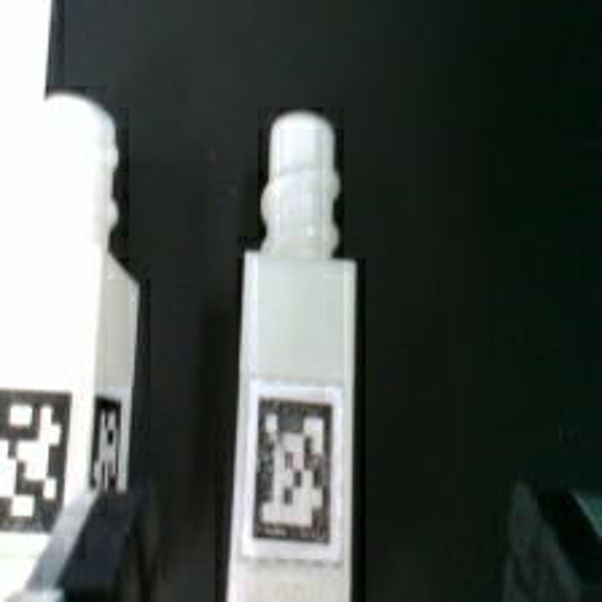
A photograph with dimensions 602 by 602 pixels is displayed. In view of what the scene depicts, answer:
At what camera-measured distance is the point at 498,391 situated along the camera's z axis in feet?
0.47

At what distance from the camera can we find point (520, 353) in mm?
145

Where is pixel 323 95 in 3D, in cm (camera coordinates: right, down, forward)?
(0.6, -3.9, 14.6)

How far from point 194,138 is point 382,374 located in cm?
7.7

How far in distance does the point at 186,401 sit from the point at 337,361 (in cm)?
5.4

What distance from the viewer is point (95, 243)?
11.3 cm

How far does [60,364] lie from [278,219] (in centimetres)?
5.9

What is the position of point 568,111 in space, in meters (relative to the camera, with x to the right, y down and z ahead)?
(0.093, -0.037, 0.151)

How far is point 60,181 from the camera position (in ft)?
0.38

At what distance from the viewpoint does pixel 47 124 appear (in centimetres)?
11.5

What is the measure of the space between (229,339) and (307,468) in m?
0.04

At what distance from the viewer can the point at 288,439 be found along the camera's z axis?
109mm

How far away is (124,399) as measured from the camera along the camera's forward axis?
129mm

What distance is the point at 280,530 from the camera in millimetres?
108

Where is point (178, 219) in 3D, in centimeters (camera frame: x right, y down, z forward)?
(-4.2, -1.4, 14.0)

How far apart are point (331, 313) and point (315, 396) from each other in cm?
1.3

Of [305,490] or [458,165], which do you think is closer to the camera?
[305,490]

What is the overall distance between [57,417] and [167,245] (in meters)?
0.04

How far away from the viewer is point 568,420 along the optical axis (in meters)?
0.14

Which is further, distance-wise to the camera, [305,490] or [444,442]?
[444,442]

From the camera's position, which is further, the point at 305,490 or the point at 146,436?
the point at 146,436
